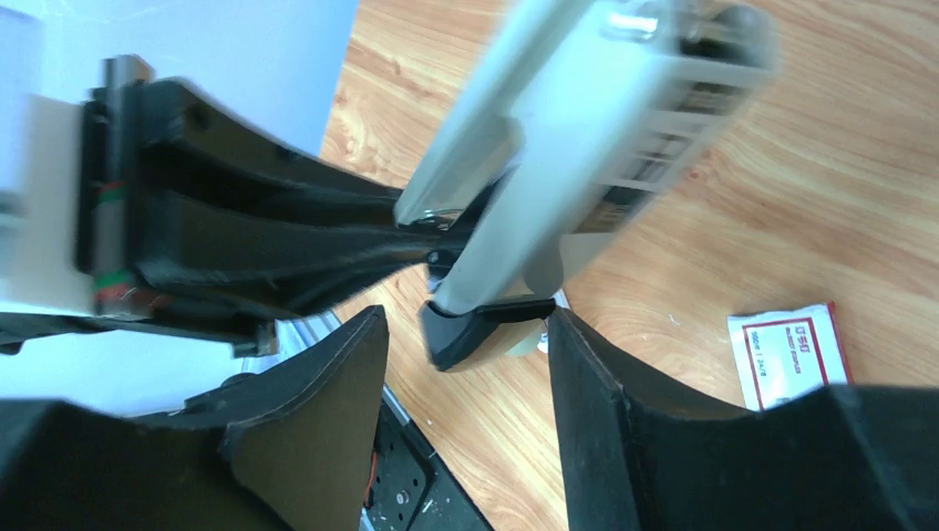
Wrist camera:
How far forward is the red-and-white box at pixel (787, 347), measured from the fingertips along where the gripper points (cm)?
1.8 cm
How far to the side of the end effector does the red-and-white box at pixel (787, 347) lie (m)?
right: 0.141 m
